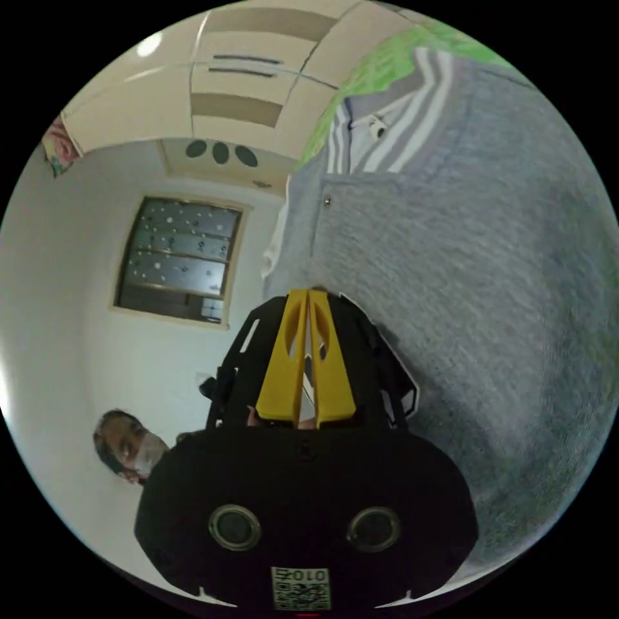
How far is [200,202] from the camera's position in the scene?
1724mm

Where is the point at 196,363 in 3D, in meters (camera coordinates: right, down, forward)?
(-1.308, 0.558, 1.790)

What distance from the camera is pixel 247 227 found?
1.951 metres

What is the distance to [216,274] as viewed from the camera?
1.906 m

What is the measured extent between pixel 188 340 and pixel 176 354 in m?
0.232

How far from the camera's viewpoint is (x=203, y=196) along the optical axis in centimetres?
171.0

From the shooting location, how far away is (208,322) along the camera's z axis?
6.067ft

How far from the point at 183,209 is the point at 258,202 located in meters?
0.954

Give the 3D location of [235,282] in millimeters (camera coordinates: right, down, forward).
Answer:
(-859, -373, 1941)

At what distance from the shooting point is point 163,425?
155.3 cm

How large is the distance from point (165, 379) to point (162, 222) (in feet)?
6.115

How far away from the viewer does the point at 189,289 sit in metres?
1.793

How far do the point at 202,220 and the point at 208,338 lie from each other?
1420mm

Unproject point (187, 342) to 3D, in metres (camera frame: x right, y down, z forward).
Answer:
(-1.384, 0.301, 1.746)

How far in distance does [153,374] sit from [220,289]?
4.333ft

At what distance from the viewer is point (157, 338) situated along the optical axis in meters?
1.595

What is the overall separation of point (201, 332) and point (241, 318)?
493mm

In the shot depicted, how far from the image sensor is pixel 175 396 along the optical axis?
5.441ft
